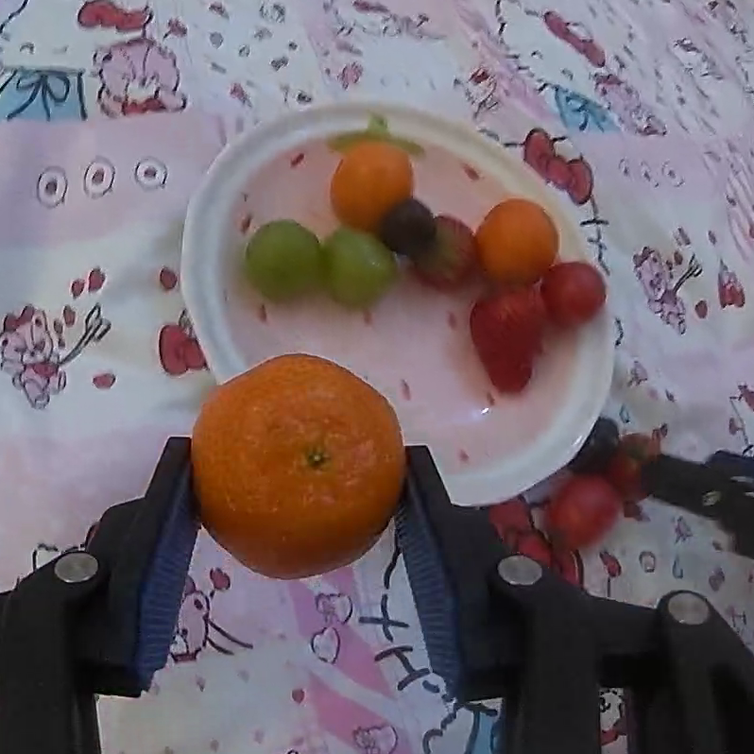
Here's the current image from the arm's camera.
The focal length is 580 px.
the orange mandarin at column 298, row 466 aperture needed (centimetres)	4.1
more distant: the pink cartoon-cat bedsheet at column 8, row 274 or the orange mandarin at column 298, row 466	pink cartoon-cat bedsheet
the white plate at column 196, row 233 camera distance (centimetres)	22.6
